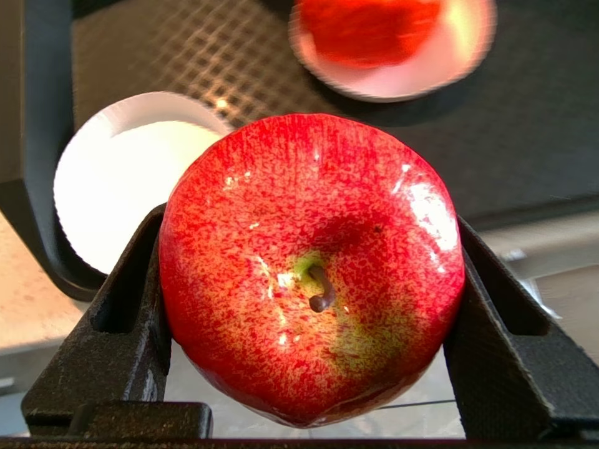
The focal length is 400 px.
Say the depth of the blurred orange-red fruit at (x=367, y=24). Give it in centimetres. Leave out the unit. 21.4
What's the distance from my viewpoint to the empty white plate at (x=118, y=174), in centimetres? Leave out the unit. 22.0
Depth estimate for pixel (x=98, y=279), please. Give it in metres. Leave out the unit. 0.217
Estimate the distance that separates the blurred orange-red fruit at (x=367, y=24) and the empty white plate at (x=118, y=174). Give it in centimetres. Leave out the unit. 15.8
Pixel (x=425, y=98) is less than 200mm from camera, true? No
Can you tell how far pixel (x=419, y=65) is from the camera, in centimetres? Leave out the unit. 23.8
